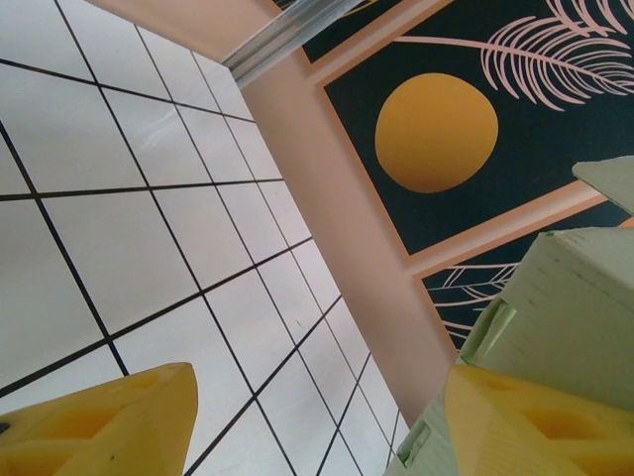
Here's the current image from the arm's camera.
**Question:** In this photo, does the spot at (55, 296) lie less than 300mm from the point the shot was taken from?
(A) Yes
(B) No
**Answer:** A

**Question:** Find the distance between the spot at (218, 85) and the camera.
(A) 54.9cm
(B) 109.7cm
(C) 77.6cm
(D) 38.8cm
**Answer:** A

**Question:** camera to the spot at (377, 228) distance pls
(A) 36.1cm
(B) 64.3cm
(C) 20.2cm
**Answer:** B

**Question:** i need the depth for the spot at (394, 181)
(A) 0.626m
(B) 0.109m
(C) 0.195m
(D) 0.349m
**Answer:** A

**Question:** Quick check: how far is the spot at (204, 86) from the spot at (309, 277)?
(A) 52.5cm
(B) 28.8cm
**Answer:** B

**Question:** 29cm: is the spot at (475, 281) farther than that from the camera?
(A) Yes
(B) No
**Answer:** A

